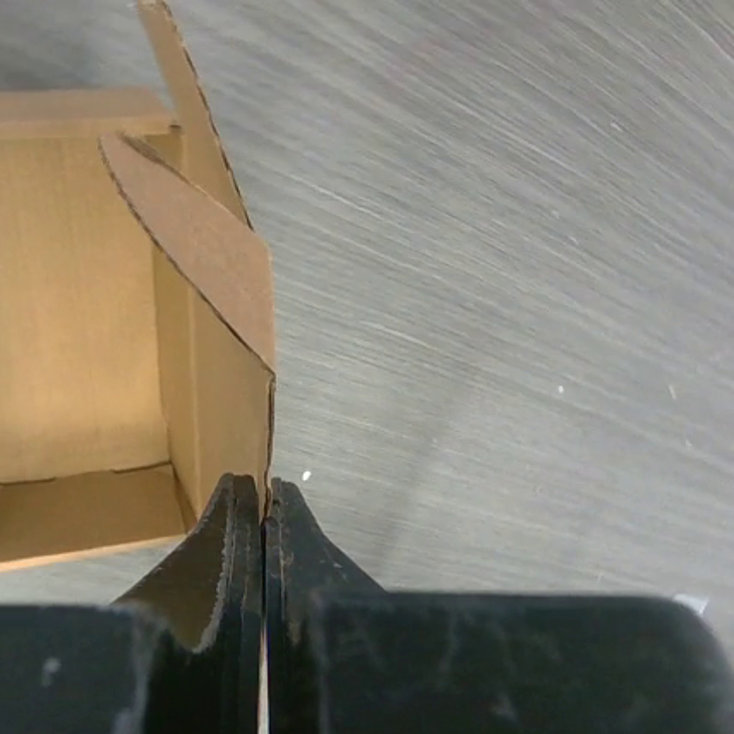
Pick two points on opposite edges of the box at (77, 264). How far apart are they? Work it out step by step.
Real size ≈ 18.4 cm
Endpoints: (21, 93), (167, 539)
Apparent size = sqrt((167 - 21)^2 + (539 - 93)^2) = 469 px
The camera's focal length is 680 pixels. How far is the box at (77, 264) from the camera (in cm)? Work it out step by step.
Depth = focal length * real size / apparent size = 680 * 18.4 / 469 = 26.7 cm
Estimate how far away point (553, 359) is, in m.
0.407
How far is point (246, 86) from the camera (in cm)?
30.3
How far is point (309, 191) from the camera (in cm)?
32.7
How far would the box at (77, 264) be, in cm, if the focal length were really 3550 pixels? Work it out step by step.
Depth = focal length * real size / apparent size = 3550 * 18.4 / 469 = 139.3 cm
